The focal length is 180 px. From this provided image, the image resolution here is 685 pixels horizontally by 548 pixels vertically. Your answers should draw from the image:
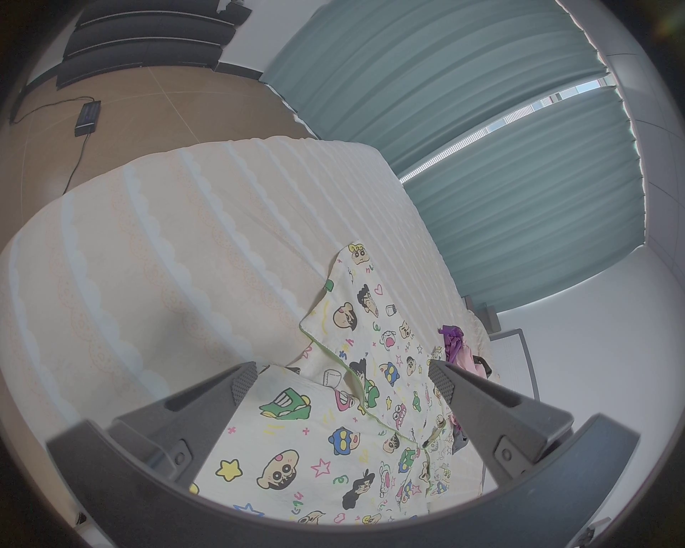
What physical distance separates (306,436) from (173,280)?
0.642 feet

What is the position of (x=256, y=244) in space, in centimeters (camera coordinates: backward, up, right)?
(-20.9, 3.5, -10.2)

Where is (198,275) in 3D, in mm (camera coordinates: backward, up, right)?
(-148, -1, -135)

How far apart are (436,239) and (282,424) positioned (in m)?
1.72

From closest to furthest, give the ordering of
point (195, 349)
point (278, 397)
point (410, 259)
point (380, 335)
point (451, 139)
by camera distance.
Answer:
point (195, 349), point (278, 397), point (380, 335), point (410, 259), point (451, 139)

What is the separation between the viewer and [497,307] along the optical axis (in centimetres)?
171.1

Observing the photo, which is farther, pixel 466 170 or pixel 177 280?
pixel 466 170

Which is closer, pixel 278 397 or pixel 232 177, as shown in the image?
pixel 278 397

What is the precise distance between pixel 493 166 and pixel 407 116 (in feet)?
2.42

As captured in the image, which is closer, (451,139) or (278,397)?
(278,397)

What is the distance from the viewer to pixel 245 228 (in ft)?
0.67

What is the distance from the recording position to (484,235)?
1338 mm

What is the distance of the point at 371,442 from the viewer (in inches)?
8.05

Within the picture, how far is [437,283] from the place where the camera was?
0.83 meters

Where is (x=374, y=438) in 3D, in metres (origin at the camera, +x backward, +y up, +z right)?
(-0.210, -0.237, 0.047)

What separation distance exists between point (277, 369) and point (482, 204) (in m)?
1.71

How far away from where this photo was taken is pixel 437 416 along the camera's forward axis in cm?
36.5

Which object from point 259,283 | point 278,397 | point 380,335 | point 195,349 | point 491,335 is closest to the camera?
point 195,349

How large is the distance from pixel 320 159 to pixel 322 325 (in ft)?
1.32

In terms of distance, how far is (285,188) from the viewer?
28.4cm

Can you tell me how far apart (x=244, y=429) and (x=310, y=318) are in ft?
0.46

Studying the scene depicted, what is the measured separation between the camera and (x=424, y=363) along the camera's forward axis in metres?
0.42

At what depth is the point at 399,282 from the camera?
1.555ft
